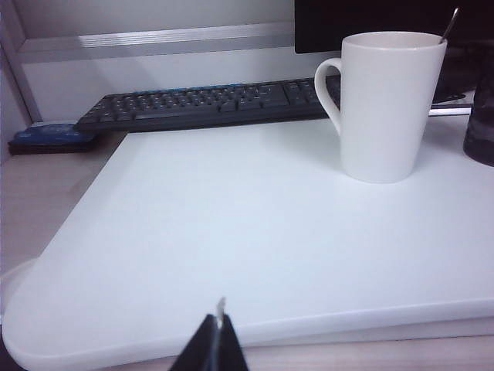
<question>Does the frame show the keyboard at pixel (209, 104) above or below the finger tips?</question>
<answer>The keyboard at pixel (209, 104) appears above the finger tips in the frame.</answer>
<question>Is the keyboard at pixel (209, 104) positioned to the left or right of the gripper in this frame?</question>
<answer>Going by the photo, left.</answer>
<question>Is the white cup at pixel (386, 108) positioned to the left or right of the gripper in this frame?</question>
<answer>Going by the photo, right.</answer>
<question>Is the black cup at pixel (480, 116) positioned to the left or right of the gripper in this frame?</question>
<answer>Going by the photo, right.</answer>
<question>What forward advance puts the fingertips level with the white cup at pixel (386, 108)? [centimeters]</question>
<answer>23 cm from the fingertips.</answer>
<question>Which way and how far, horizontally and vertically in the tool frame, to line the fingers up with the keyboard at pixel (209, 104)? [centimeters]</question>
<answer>To center the keyboard at pixel (209, 104) on the tool axis, the gripper moves 6 cm to the left and 6 cm down.</answer>
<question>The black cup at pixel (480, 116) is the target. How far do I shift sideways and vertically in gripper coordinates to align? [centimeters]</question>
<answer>You'd move 23 cm to the right and 3 cm down.</answer>
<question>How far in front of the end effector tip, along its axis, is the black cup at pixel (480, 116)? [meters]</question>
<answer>Close to 0.27 m.</answer>
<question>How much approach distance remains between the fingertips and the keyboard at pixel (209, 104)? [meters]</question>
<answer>0.43 m more.</answer>
